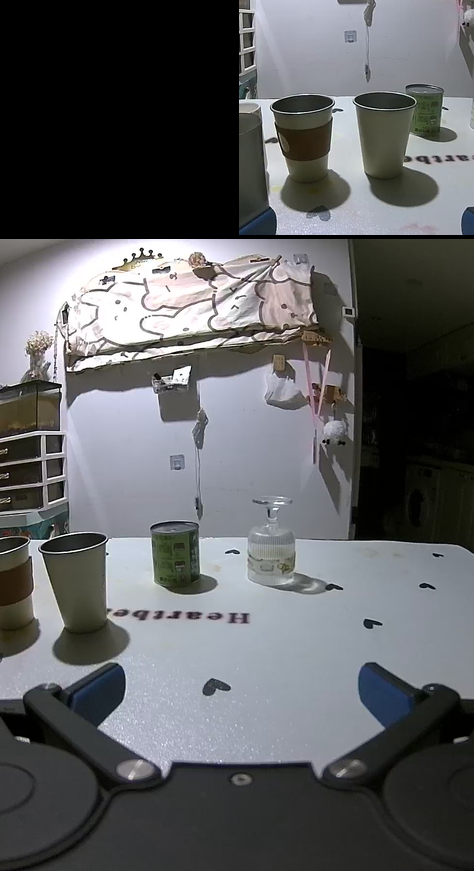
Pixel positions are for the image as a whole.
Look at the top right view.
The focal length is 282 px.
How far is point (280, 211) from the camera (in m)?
0.31
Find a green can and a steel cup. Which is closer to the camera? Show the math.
Green can: pixel (424, 109), depth ≈ 48.5 cm
Steel cup: pixel (384, 133), depth ≈ 34.1 cm
Comparison: 34.1 < 48.5
Answer: steel cup
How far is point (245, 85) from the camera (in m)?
1.12
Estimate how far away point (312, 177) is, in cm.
36.1
